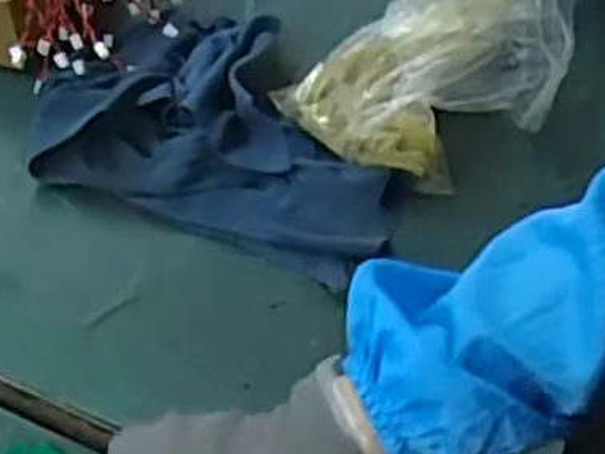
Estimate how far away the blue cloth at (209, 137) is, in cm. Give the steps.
Edges: (37, 93), (388, 220)
Real span ~ 25.9 cm
Span in the image = sqrt((388 - 37)**2 + (220 - 93)**2) = 373 px
Focal length ~ 970 px
Depth = focal length * real span / span in the image = 970 * 25.9 / 373 = 67.4 cm
